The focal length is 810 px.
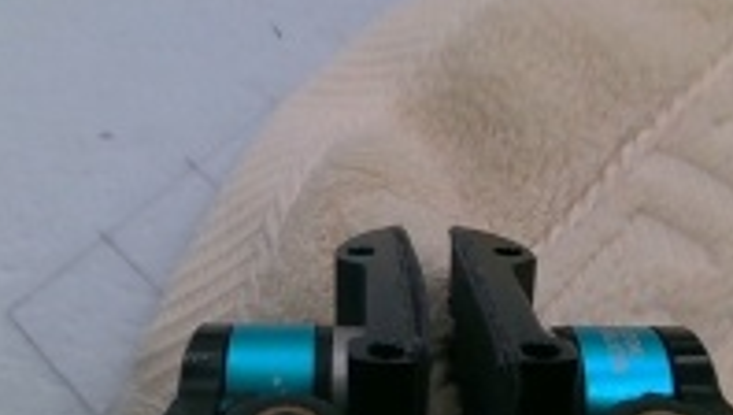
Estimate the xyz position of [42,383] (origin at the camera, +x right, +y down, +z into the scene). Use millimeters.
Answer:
(-49, 27, 120)

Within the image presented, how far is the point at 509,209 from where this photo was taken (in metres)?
0.130

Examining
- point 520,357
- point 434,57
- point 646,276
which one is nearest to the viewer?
point 520,357

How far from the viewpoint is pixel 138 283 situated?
128 millimetres

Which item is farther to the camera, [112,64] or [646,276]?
[112,64]

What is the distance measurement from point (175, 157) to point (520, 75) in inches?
2.49

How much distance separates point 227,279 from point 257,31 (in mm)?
64

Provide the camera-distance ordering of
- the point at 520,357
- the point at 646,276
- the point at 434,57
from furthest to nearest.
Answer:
1. the point at 434,57
2. the point at 646,276
3. the point at 520,357

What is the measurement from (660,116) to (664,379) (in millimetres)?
78

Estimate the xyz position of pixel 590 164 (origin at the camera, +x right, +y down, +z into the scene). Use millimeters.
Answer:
(38, -7, 137)

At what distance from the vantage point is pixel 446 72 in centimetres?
14.5

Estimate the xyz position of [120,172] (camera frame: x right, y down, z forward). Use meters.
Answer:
(-0.043, -0.006, 0.140)

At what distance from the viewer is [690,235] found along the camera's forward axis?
13.3cm

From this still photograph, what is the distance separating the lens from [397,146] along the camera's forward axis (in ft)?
0.438

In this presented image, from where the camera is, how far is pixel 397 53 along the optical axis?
0.151 meters

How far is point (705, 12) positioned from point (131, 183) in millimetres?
119

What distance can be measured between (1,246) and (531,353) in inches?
3.62

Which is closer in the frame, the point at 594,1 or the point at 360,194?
the point at 360,194

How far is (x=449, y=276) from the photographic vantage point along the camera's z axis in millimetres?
117

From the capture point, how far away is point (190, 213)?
0.435ft

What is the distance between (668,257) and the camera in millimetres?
125

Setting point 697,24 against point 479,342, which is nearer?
point 479,342

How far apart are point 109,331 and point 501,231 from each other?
64 mm
